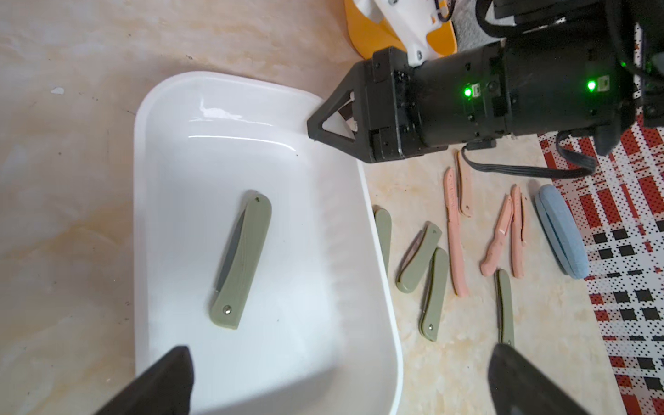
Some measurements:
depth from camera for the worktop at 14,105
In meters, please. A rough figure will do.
0.20 m.
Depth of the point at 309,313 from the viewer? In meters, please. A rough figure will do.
0.27 m.
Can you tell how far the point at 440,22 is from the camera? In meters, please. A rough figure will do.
0.22 m.
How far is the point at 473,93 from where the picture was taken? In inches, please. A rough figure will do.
7 in.
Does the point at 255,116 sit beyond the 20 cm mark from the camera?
Yep.
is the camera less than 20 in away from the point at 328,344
Yep.
